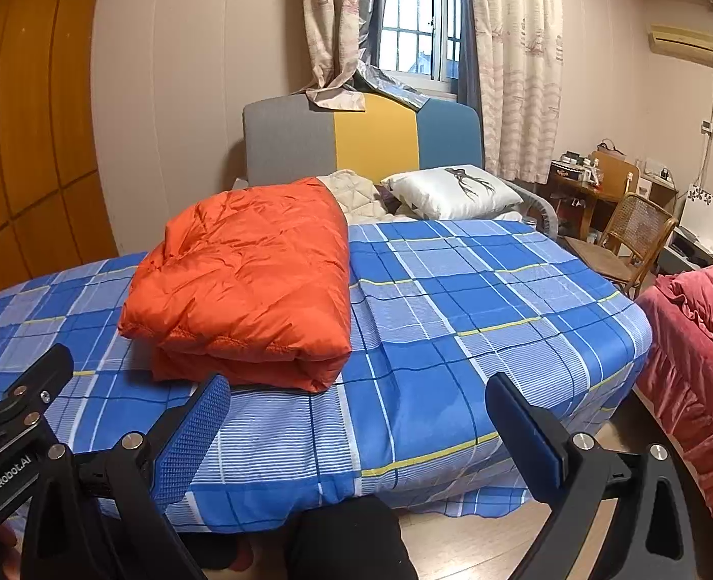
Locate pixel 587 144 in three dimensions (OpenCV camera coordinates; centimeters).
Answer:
(183.3, -115.3, 178.7)

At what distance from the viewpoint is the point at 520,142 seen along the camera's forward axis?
5.011ft

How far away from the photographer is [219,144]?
1.378m

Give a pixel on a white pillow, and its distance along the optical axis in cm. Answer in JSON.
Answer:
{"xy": [455, 193], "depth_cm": 104.4}

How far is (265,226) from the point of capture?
36.9 centimetres

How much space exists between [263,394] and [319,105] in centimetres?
121.6

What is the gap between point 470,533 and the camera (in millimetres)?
585

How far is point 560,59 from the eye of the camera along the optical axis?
1.198m

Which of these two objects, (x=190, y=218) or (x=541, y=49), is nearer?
(x=190, y=218)

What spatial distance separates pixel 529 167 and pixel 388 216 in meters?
1.156

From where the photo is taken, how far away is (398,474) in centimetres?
28.1

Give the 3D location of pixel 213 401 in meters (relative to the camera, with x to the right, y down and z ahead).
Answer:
(-0.050, 0.039, 0.096)

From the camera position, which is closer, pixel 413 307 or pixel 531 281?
pixel 413 307

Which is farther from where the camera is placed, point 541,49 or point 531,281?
point 541,49

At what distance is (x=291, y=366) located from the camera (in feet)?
1.003

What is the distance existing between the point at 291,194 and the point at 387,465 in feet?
1.257

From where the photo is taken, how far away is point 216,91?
4.010 ft

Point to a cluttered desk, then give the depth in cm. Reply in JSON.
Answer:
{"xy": [592, 173], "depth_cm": 161.4}

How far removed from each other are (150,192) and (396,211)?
133.2 centimetres

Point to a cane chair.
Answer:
[628, 239]
